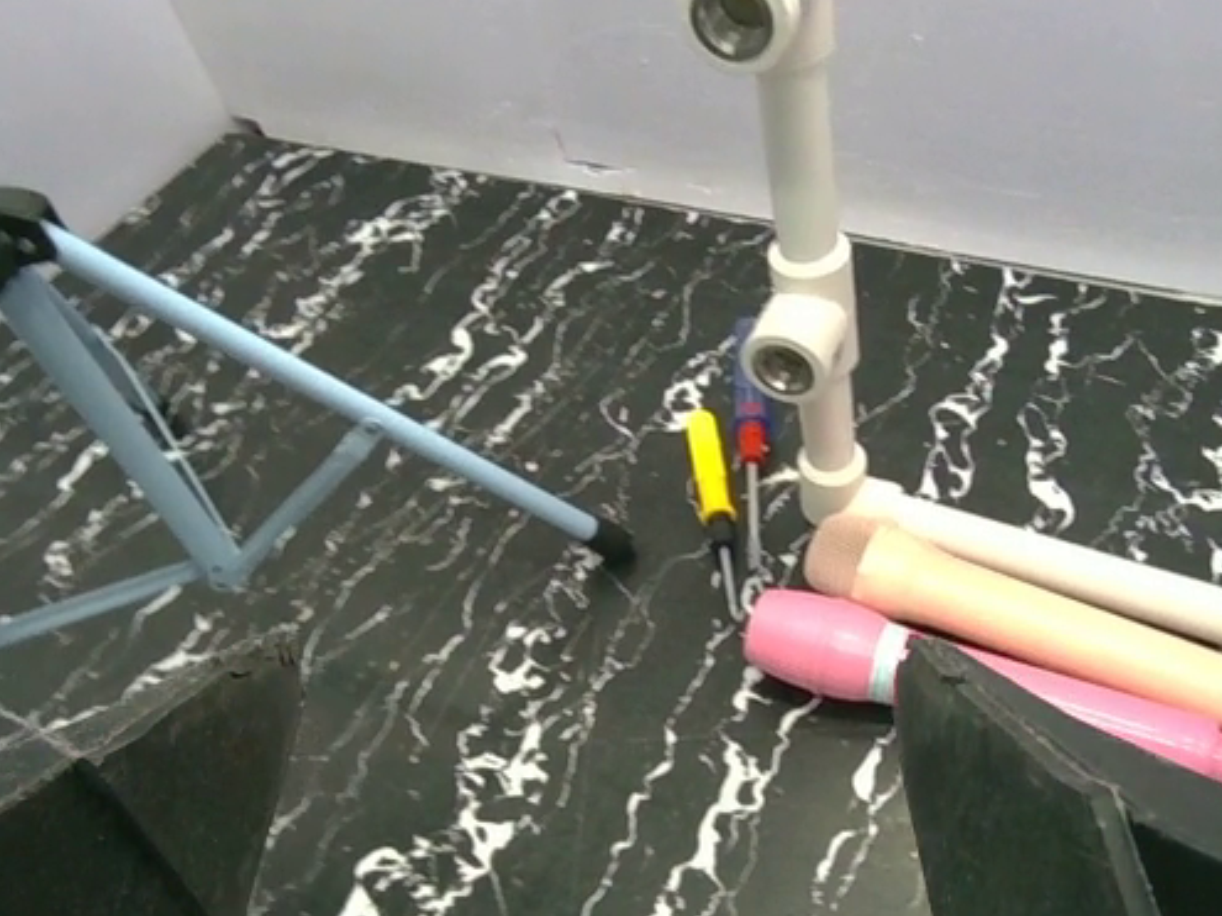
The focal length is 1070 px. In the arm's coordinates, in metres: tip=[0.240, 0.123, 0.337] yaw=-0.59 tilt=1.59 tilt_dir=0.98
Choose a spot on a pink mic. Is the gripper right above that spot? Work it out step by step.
Pink mic: at (828, 645)
Where the gripper would land: below the image
Offset right in the image ~ 0.043 m
Offset up in the image ~ 0.193 m
Image right, in the arm's axes = (cos(yaw), sin(yaw)) = (cos(-0.59), sin(-0.59)) = (0.831, -0.556)
Image up, in the arm's axes = (-sin(yaw), cos(yaw)) = (0.556, 0.831)
Move = offset right * image right + offset up * image up = 0.043 * (0.831, -0.556) + 0.193 * (0.556, 0.831) = (0.143, 0.136) m
New position = tip + move = (0.240, 0.123) + (0.143, 0.136) = (0.383, 0.259) m
Distance to move = sqrt(0.143**2 + 0.136**2) = 0.197 m
Lined up (within 0.02 m)? 0.197 >= 0.02, so no
